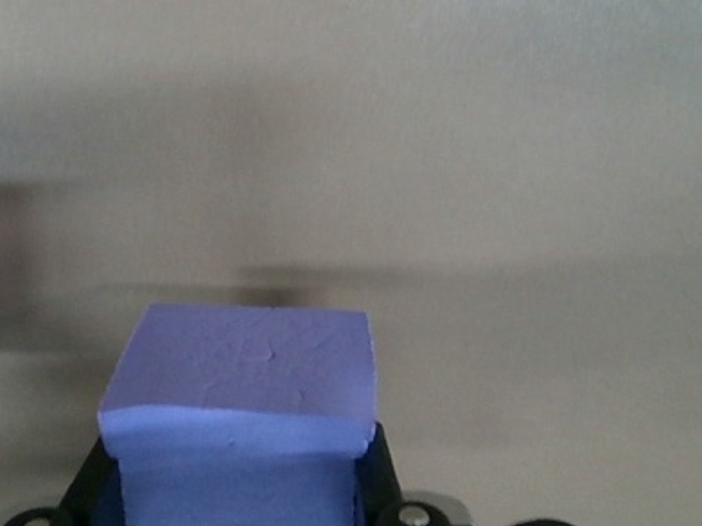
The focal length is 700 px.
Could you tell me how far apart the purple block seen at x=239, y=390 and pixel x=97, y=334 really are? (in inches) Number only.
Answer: 4.2
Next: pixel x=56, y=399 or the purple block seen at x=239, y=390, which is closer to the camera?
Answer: purple block seen at x=239, y=390
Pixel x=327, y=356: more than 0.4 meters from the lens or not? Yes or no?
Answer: no
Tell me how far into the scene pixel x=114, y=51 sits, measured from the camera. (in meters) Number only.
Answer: 0.203
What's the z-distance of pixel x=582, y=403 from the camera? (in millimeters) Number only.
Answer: 247
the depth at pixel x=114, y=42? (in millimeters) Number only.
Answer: 202
